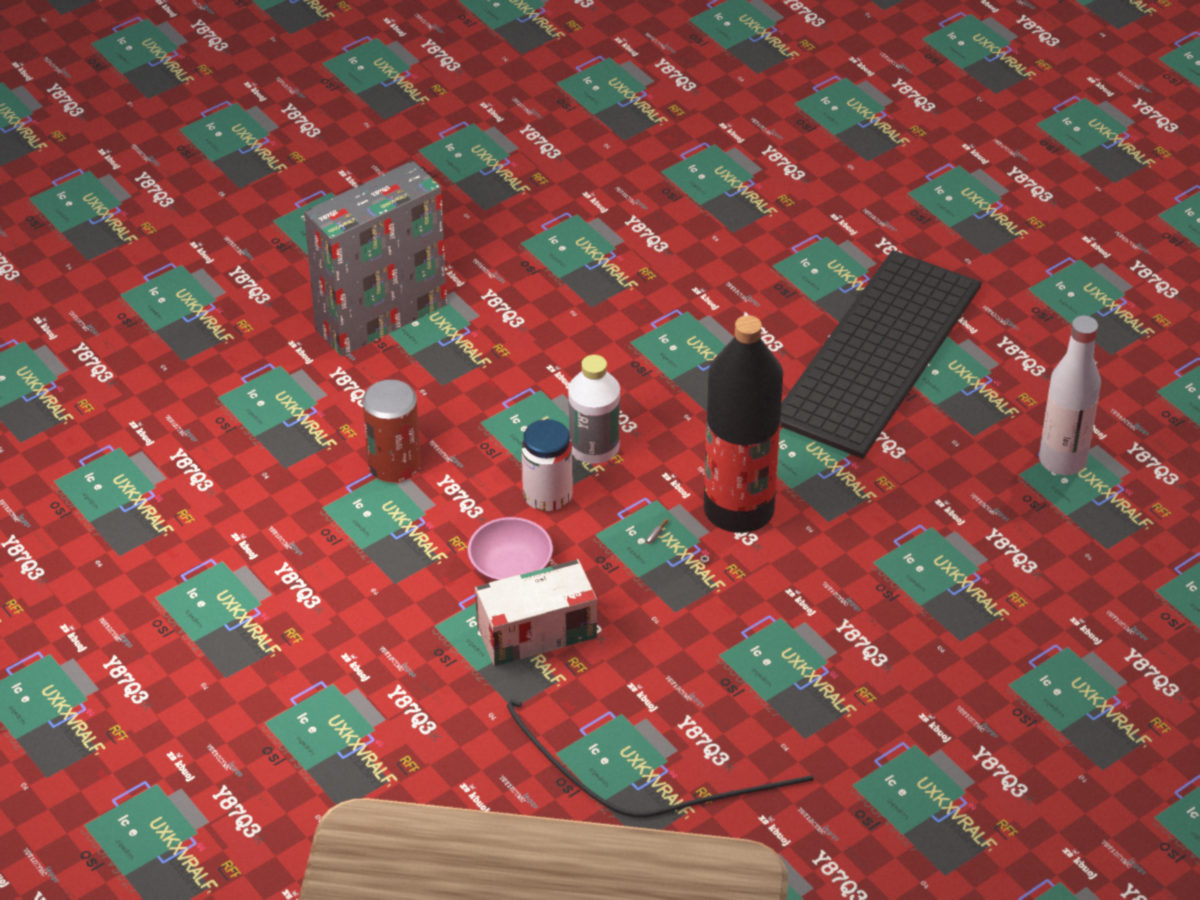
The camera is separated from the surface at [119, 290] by 3.92 m.
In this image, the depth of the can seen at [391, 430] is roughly 3.61 m.
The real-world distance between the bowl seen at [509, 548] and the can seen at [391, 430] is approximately 0.20 m.
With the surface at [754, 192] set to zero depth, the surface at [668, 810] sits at -0.73 m.
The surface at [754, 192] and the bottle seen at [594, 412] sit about 0.56 m from each other.
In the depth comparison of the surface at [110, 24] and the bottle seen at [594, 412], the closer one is the bottle seen at [594, 412].
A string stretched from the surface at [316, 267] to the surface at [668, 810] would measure 0.89 m.
